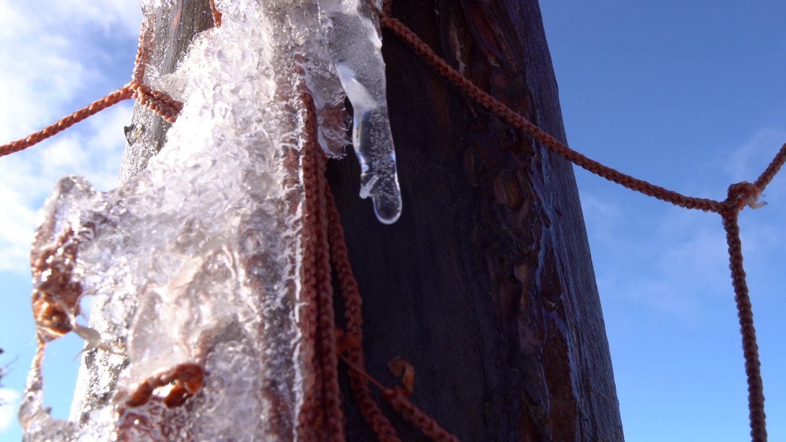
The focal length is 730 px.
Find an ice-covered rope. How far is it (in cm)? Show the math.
Position in the image: (317, 296)
Opposite edges: (301, 72), (323, 437)
Size in pixels = √((323 − 301)² + (437 − 72)²) = 366 px
Physical size ≈ 15.0 cm
Depth = focal length × physical size ÷ size in pixels = 730 × 15.0 ÷ 366 = 29.9 cm
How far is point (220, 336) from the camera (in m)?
0.295
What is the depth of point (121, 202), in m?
0.320
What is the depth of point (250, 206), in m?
0.317
